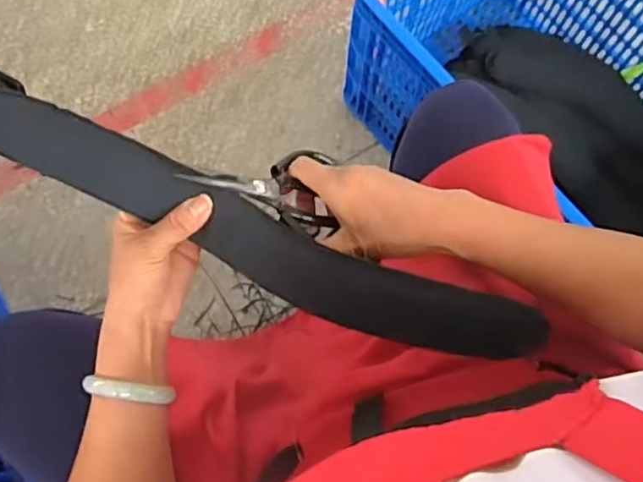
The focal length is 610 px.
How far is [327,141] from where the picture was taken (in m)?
1.094

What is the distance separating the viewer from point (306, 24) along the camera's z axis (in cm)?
116.2

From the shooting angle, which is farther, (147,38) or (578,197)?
(147,38)

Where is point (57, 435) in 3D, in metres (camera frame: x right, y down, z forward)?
(-0.235, 0.173, 0.540)

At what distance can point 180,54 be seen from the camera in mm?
1139

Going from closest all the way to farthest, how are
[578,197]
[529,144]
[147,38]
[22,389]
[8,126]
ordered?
[8,126], [22,389], [529,144], [578,197], [147,38]

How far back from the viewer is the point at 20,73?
3.655 feet

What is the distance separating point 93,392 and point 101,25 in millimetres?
903

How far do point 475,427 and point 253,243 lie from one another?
21.1cm

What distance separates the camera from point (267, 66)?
113.7 cm

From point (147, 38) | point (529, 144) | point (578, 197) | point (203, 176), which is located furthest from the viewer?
point (147, 38)

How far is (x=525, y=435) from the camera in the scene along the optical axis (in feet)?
1.064

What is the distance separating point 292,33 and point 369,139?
25.8cm

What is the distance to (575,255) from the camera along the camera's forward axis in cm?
44.4

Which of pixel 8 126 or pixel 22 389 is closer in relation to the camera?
pixel 8 126

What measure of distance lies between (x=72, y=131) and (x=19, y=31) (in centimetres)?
89.5

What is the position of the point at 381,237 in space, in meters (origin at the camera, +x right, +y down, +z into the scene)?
(0.045, -0.003, 0.457)

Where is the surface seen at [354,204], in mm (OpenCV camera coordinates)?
(25, -28, 460)

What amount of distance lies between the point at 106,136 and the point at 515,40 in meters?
0.842

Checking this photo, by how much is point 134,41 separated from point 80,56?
0.101 m

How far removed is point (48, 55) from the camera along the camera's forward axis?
112.6 centimetres

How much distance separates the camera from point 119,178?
1.409 ft

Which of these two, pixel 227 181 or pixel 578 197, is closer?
pixel 227 181
